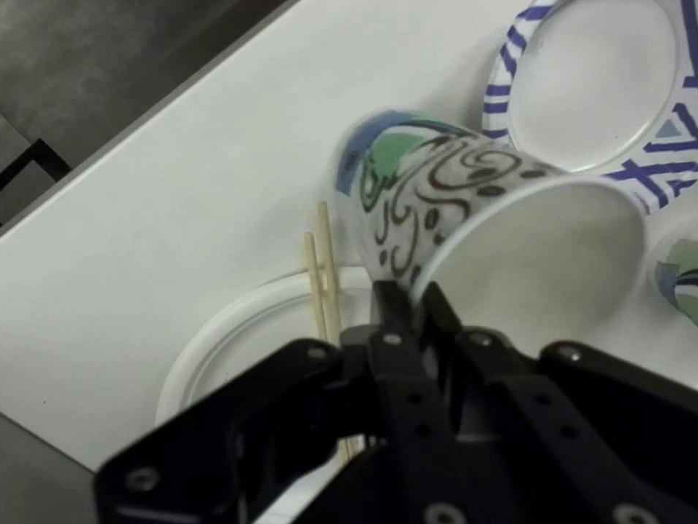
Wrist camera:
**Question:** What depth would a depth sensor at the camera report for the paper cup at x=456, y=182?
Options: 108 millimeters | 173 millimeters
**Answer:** 173 millimeters

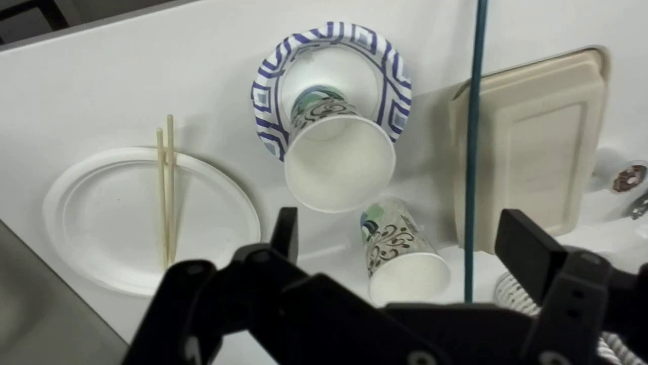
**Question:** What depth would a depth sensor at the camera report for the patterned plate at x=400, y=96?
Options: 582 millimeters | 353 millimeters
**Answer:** 353 millimeters

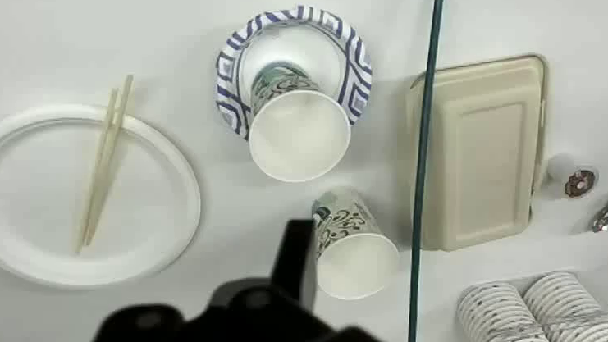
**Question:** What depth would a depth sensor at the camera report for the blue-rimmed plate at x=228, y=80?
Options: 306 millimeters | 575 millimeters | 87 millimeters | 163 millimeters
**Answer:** 575 millimeters

